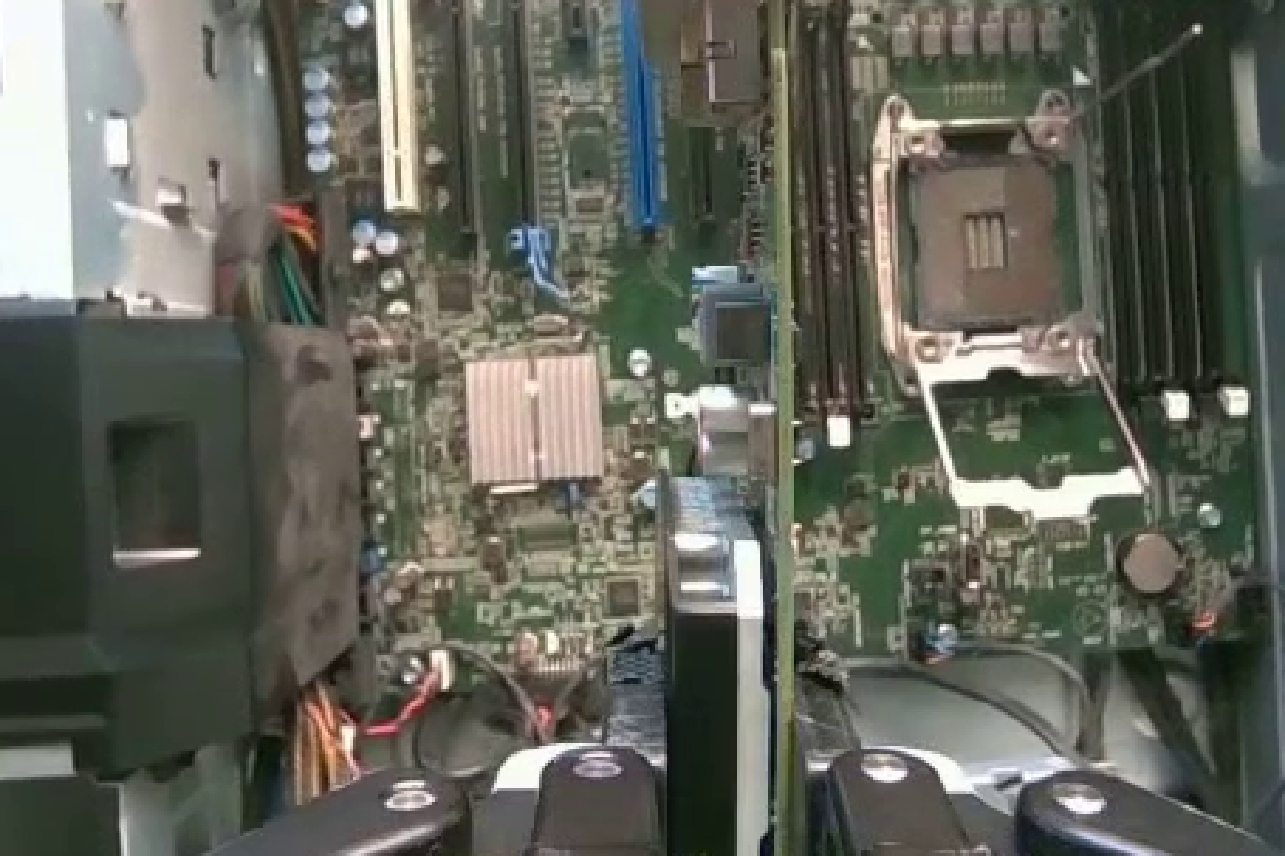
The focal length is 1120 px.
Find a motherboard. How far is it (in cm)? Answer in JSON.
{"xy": [1023, 413], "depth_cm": 38.4}
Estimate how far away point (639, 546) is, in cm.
37.9
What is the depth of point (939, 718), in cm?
38.7
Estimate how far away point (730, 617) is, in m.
0.120
